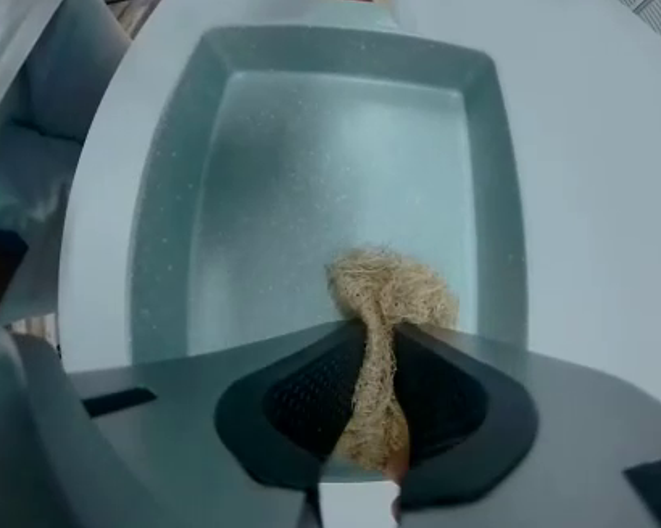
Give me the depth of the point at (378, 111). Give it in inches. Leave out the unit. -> 4.4
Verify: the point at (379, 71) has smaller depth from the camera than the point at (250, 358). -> no
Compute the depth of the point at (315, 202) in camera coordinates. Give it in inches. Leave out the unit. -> 4.6
